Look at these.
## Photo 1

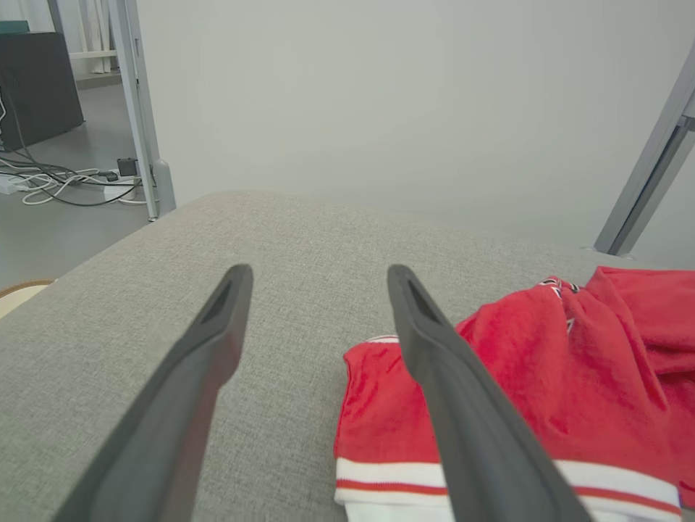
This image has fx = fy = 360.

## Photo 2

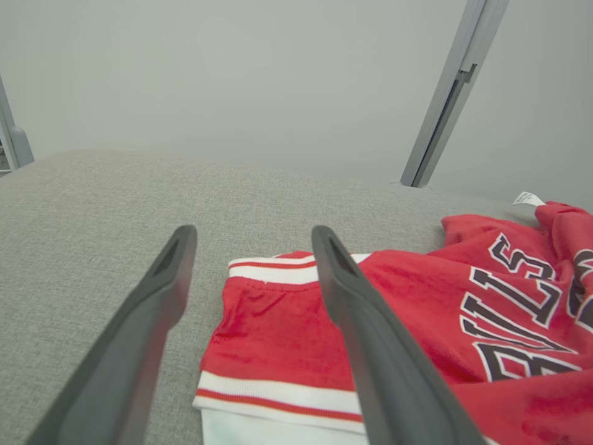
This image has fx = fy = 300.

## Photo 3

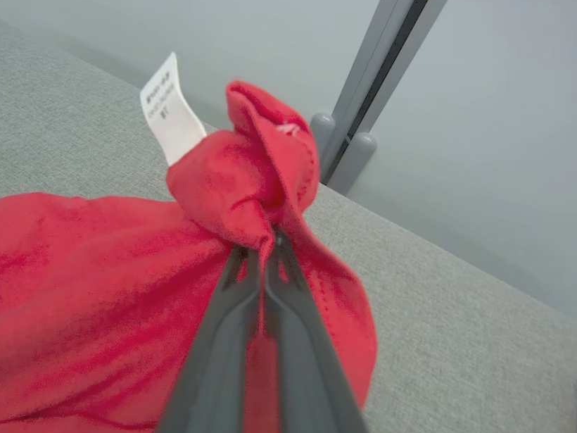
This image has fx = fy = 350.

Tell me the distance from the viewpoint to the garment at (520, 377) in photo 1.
roughly 0.188 metres

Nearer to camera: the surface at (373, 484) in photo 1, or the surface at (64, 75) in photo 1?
the surface at (373, 484) in photo 1

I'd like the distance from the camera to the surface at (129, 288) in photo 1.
roughly 0.276 metres

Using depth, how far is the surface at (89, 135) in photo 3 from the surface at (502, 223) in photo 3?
roughly 0.549 metres

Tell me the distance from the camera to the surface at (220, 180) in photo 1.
roughly 0.837 metres

